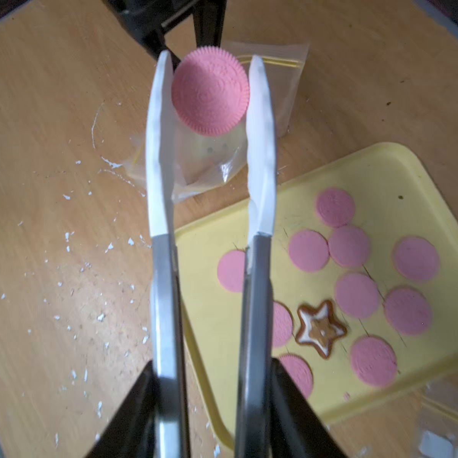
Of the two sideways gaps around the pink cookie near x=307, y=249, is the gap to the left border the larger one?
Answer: yes
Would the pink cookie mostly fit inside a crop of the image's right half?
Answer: yes
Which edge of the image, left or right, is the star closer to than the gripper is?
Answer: right
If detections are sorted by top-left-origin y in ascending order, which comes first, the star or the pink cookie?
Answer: the pink cookie
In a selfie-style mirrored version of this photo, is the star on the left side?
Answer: yes
